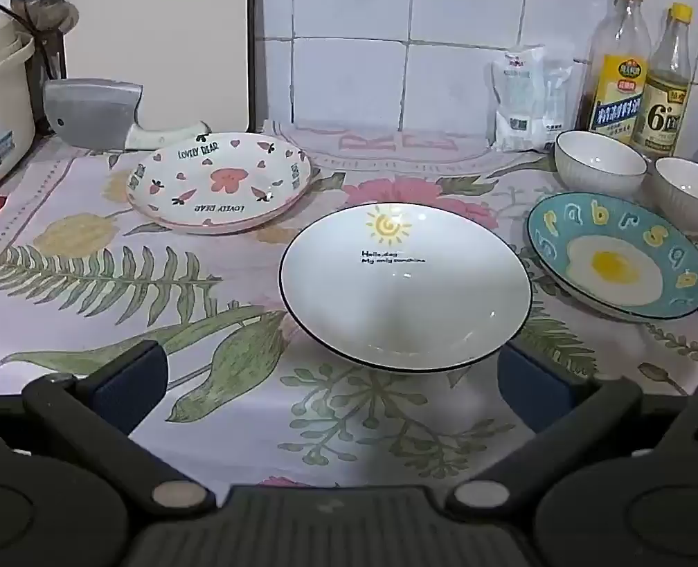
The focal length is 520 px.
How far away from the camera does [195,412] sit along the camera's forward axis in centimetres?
34.9

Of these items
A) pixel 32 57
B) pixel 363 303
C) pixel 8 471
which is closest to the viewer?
pixel 8 471

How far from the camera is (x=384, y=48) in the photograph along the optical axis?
0.629 meters

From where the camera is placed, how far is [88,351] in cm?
37.4

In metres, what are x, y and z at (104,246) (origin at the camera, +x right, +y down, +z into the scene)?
(-0.243, -0.032, 0.475)

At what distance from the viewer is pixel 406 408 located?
0.359 m

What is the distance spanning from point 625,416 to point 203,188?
530 mm

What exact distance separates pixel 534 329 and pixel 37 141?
2.274ft

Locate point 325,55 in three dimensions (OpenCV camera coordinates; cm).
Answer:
(-2.9, -29.9, 63.6)

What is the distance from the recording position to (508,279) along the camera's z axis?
424 millimetres

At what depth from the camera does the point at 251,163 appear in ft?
1.929

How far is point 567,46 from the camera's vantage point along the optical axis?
612mm

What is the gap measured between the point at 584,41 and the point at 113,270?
654 millimetres

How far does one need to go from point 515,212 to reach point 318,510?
0.534 metres

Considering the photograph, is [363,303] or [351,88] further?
[351,88]

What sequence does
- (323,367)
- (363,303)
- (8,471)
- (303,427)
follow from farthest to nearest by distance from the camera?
(363,303) → (323,367) → (303,427) → (8,471)

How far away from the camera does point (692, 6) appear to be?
54.8 centimetres

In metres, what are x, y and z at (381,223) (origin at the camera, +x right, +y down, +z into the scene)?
(0.031, -0.056, 0.488)

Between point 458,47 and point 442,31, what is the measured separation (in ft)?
0.102

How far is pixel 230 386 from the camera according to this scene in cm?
36.3

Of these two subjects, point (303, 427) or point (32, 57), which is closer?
point (303, 427)

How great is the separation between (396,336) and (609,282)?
22.1cm

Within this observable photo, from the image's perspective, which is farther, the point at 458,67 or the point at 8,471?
the point at 458,67
